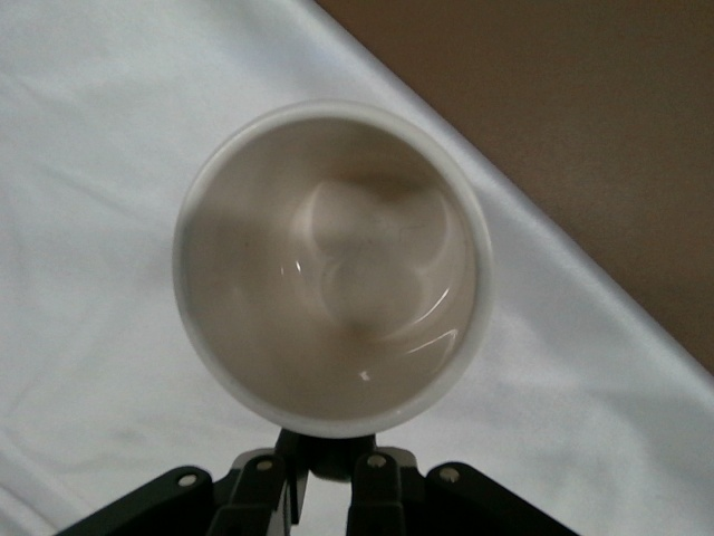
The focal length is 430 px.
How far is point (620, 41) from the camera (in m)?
0.249
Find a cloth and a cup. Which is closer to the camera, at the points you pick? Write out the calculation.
Cloth: pixel (581, 408), depth ≈ 27.3 cm
Cup: pixel (333, 261), depth ≈ 19.6 cm
Comparison: 19.6 < 27.3
Closer to the camera: cup
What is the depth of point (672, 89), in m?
0.249
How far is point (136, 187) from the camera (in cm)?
28.3
